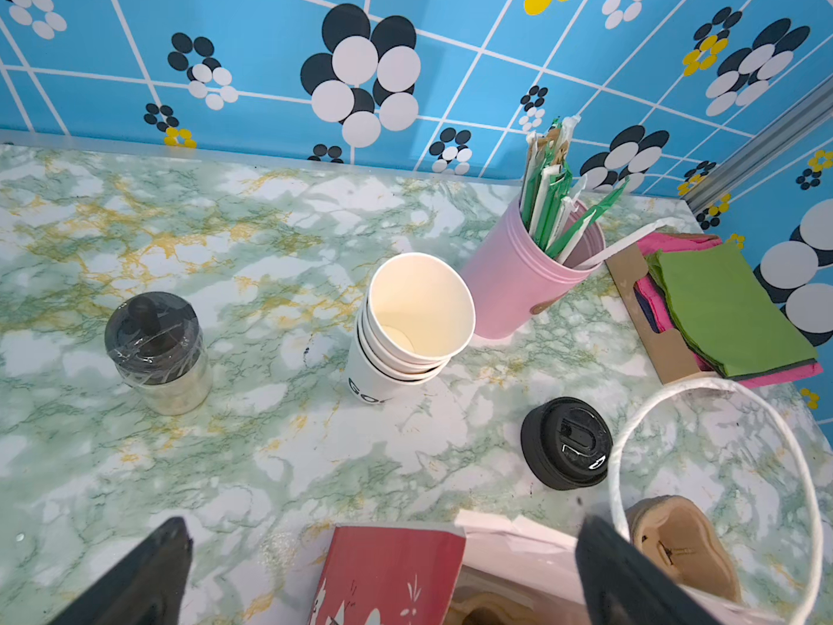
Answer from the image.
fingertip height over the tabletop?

I'd estimate 30.7 cm.

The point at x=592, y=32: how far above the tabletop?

It's 20.9 cm up.

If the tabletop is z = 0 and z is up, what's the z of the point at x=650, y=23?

It's 23.3 cm up.

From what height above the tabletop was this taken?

It's 41.0 cm up.

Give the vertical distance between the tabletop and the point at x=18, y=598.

It's 0.0 cm up.

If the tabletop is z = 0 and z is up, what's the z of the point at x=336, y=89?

Its height is 8.6 cm.

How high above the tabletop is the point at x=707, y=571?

Its height is 5.9 cm.

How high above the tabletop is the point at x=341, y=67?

Its height is 11.4 cm.

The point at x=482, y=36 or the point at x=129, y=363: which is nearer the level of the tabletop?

It's the point at x=129, y=363.

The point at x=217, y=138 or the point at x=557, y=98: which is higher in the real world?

The point at x=557, y=98 is higher.

